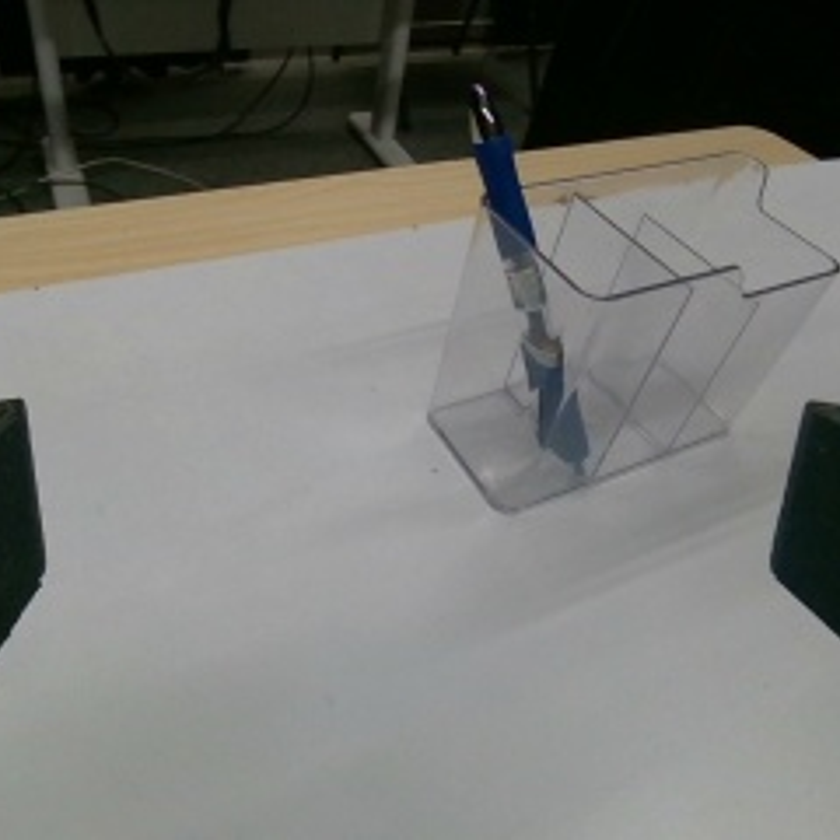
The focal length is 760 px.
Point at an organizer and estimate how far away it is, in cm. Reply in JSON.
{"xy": [684, 281], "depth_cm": 22.4}
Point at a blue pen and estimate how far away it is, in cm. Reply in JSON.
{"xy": [561, 425], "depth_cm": 25.1}
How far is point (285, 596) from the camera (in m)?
0.25
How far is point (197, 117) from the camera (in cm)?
187.7
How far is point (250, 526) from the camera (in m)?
0.27
